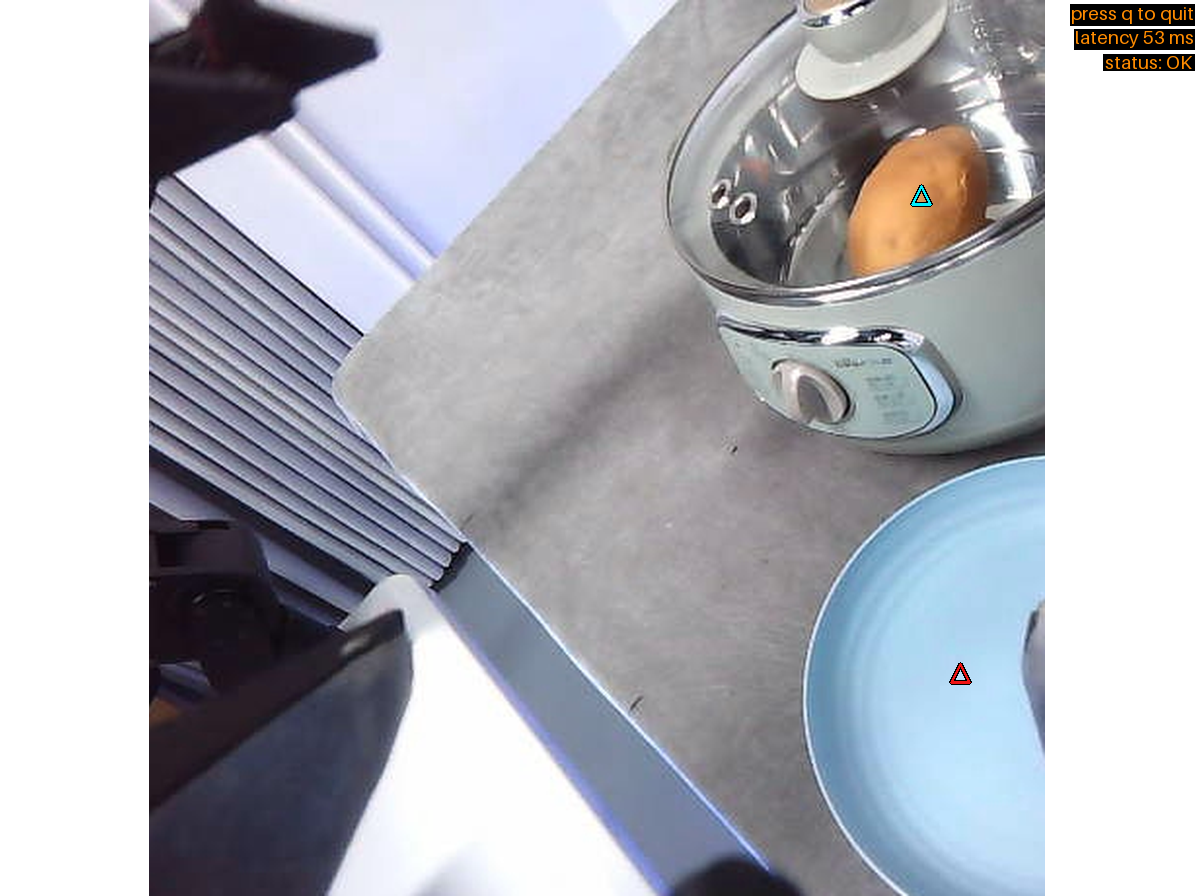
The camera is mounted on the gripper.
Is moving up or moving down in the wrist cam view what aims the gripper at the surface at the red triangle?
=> Down.
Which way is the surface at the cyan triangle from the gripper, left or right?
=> Right.
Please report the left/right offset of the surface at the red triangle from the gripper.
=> Right by 10.4 cm.
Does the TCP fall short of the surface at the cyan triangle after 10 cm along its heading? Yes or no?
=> Yes.
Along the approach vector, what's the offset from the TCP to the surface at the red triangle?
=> Approximately 20.6 cm.
